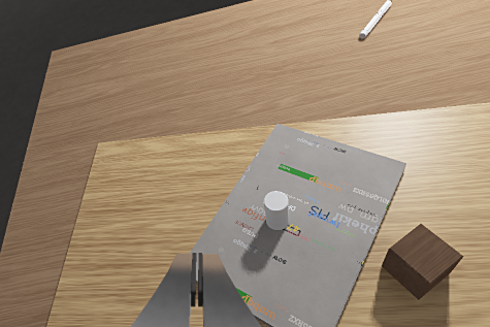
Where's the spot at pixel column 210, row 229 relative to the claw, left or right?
right
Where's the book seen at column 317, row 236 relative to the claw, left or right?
right
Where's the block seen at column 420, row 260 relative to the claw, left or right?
right
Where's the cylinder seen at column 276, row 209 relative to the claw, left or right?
right
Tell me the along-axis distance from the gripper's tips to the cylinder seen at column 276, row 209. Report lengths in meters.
0.203
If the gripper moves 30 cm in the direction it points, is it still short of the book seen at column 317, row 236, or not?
no
